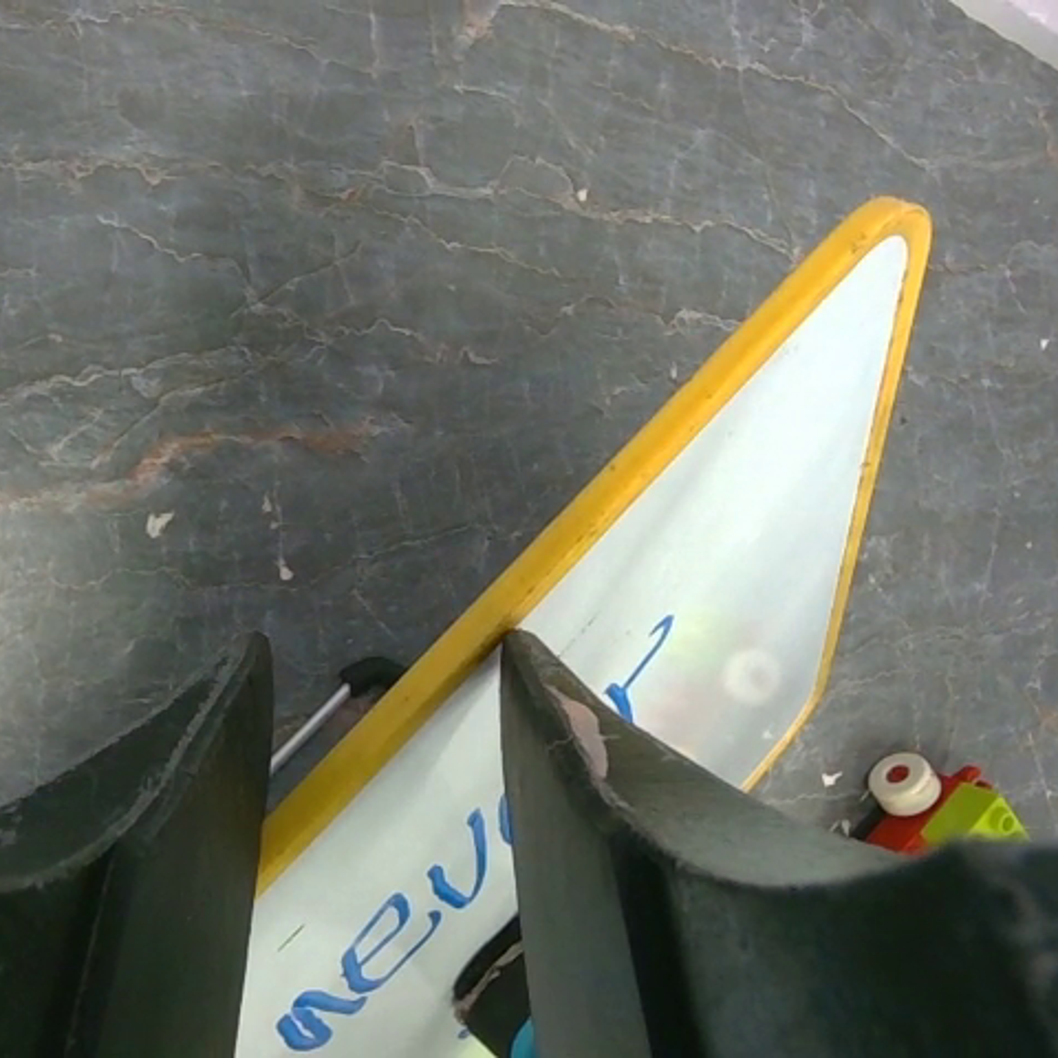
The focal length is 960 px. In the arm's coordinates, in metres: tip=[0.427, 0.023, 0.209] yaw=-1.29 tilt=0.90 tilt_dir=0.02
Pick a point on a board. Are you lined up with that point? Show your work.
Board: at (675, 585)
Where the gripper would land if it went straight down: (218, 577)
Gap right in the image ≈ 0.071 m
Gap up in the image ≈ 0.007 m
Image right, in the arm's axes = (cos(yaw), sin(yaw)) = (cos(-1.29), sin(-1.29)) = (0.277, -0.961)
Image up, in the arm's axes = (-sin(yaw), cos(yaw)) = (0.961, 0.277)
Move = gap right × image right + gap up × image up = 0.071 × (0.277, -0.961) + 0.007 × (0.961, 0.277) = (0.026, -0.066) m
Goal = tip + move = (0.427, 0.023) + (0.026, -0.066) = (0.453, -0.043) m
Distance to move = √(0.026² + (-0.066)²) = 0.071 m
Lined up (within 0.02 m)? 0.071 ≥ 0.02, so no
